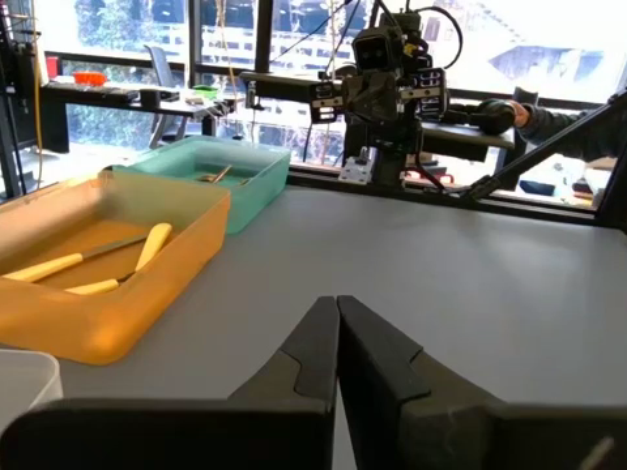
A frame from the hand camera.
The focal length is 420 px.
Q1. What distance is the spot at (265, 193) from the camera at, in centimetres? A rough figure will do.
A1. About 61 cm.

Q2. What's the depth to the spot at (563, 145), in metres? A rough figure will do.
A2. I'd estimate 0.66 m.

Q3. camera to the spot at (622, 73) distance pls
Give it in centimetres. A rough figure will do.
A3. 300 cm, roughly.

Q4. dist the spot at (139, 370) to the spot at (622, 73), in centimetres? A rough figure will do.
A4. Around 371 cm.

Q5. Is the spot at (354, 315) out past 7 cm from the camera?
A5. Yep

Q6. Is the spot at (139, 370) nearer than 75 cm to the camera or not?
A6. Yep

